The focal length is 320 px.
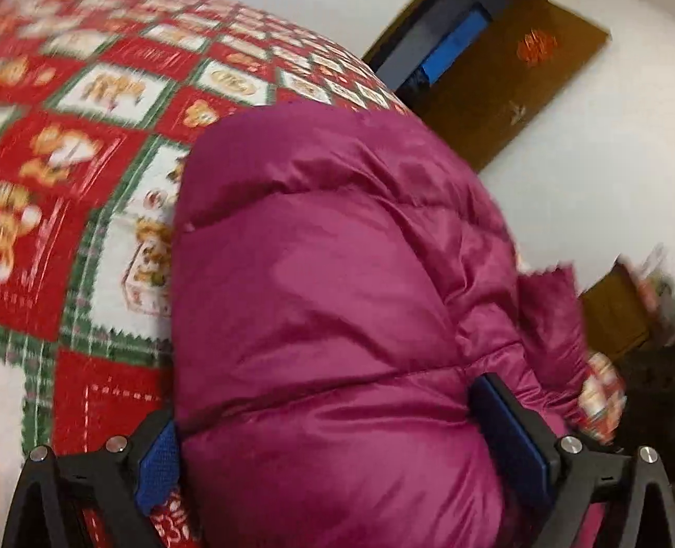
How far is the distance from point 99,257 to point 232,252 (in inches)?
2.74

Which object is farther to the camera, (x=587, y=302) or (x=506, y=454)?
(x=587, y=302)

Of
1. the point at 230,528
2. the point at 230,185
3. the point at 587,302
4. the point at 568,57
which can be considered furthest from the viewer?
the point at 568,57

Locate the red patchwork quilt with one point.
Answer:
(25, 237)

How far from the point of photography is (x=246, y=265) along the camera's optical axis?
9.1 centimetres

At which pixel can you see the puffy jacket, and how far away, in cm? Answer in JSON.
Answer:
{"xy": [339, 290], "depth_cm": 8.7}

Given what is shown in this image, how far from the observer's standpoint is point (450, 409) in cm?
8.1

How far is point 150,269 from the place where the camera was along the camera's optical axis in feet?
0.40

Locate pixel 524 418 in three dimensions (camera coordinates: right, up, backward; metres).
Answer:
(0.054, -0.041, -0.075)

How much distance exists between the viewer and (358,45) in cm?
183.2

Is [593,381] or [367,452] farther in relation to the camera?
[593,381]

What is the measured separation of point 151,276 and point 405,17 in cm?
245.3

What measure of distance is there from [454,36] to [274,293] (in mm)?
4398

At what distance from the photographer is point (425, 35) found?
3.01 meters

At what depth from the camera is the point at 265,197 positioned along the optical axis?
0.10 m

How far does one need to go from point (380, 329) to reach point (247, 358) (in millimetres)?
36

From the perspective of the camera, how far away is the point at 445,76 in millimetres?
2308

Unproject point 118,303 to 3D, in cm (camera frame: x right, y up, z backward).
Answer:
(-8.6, -1.1, -10.4)

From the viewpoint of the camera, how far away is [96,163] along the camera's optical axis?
132mm
